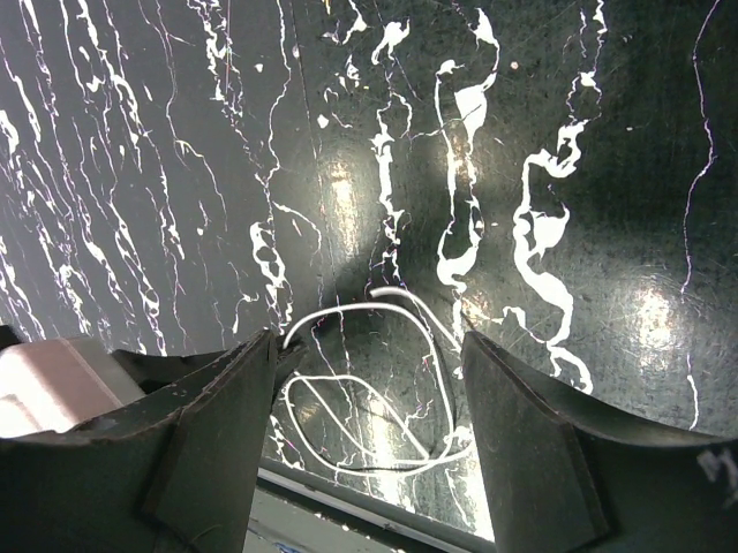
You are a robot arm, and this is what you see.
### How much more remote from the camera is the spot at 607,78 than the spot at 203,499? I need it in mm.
It's 78 mm farther away.

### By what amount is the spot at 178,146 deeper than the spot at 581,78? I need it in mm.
It's 130 mm farther away.

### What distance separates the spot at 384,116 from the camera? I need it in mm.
Looks like 214 mm.

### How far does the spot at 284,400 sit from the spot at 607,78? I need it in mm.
I'd say 283 mm.

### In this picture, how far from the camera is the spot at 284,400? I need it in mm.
338 mm, roughly.

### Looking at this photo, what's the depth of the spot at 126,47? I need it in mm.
Looks like 291 mm.

